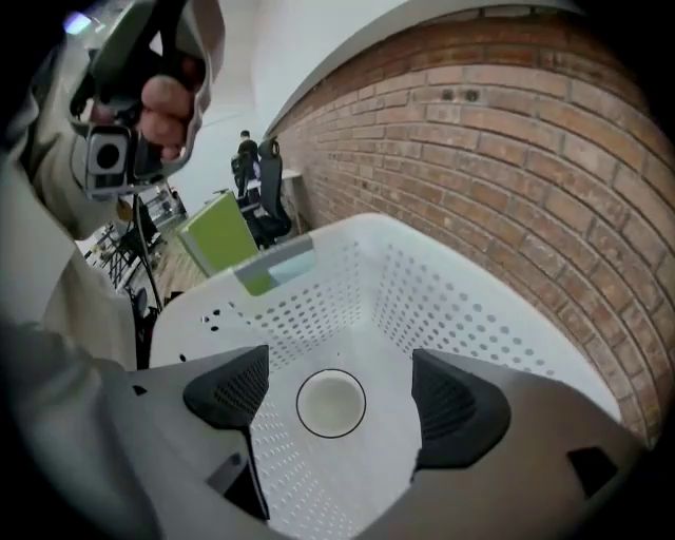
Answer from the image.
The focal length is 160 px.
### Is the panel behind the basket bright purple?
No, it's green.

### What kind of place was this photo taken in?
Indoors, in a workspace or office.

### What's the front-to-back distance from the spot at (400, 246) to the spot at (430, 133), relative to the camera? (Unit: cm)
by 18.0 cm

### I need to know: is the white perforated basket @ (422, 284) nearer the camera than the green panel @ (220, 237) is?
Yes

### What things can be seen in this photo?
A white basket with holes and a round object inside it, gripper jaws, a hand holding a device, a green panel, office chairs, a person and a brick wall.

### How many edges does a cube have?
Twelve.

